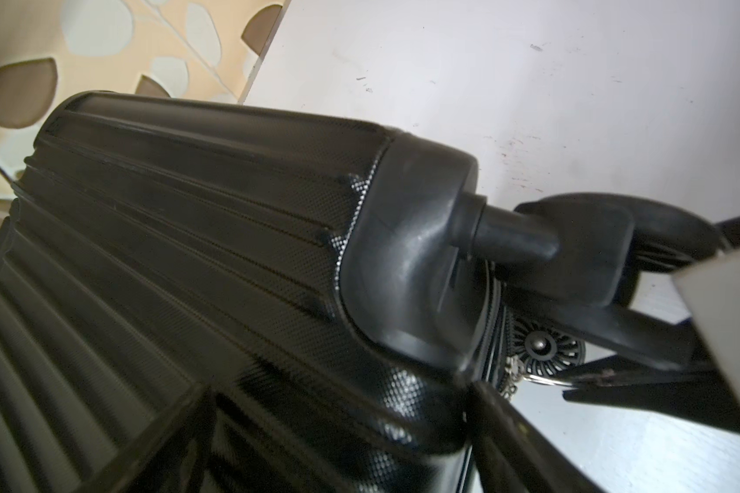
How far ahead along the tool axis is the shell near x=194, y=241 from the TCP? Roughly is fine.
5 centimetres
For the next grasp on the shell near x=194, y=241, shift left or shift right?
left
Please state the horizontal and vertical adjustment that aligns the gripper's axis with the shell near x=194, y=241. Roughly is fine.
left by 6 centimetres, up by 3 centimetres
